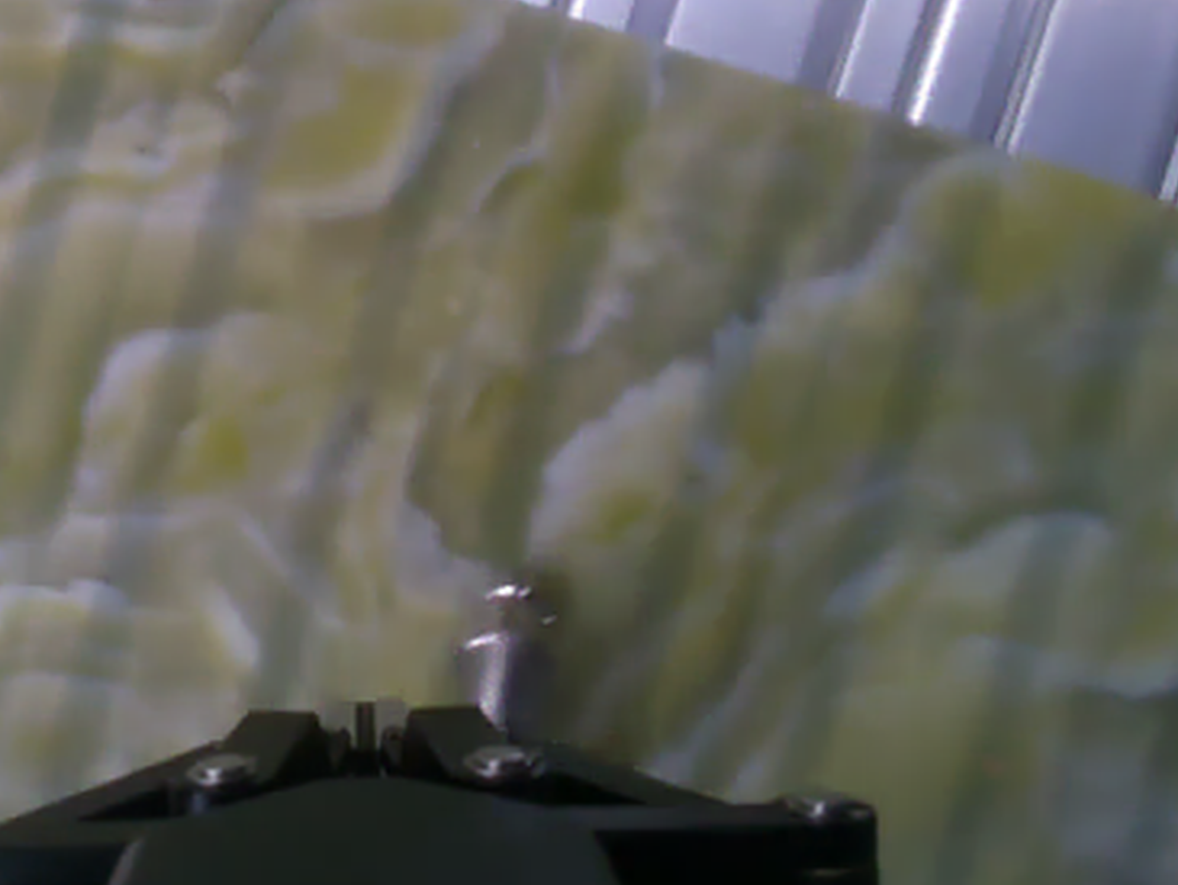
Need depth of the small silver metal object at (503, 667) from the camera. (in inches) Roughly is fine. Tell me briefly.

Maybe 12 inches.

